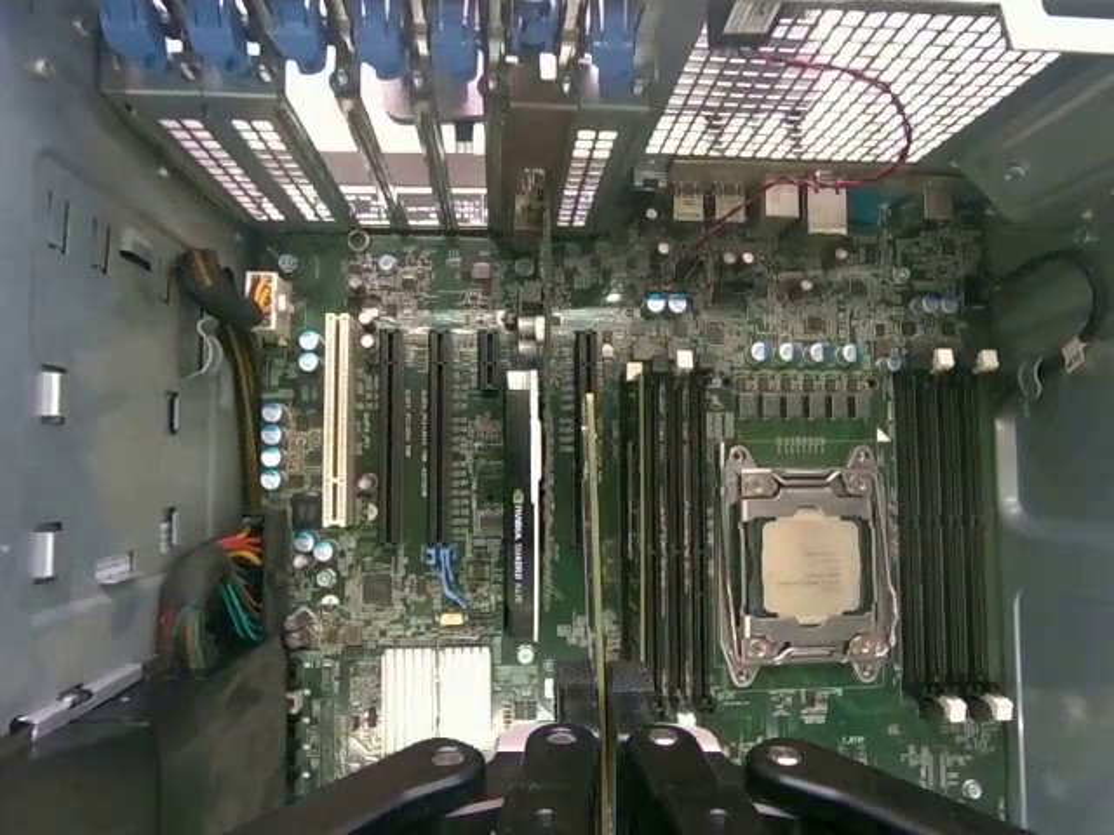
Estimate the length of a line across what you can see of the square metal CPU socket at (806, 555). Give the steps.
Physical size ~ 8.2 cm
Edge pixels: (806, 470), (806, 661)
Size in pixels = 661 - 470 = 191 px
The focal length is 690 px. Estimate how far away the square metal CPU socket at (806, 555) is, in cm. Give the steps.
Distance = focal length * physical size / size in pixels = 690 * 8.2 / 191 = 29.6 cm
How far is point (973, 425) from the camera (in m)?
0.305
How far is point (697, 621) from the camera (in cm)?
29.2
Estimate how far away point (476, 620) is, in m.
0.287
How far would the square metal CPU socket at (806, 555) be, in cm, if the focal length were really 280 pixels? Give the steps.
Distance = focal length * physical size / size in pixels = 280 * 8.2 / 191 = 12.0 cm
